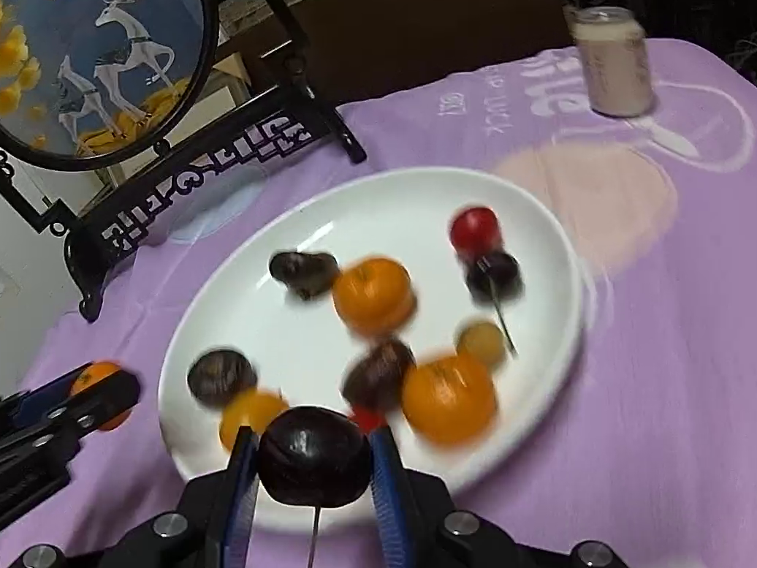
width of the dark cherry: 3 cm
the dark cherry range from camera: 11 cm
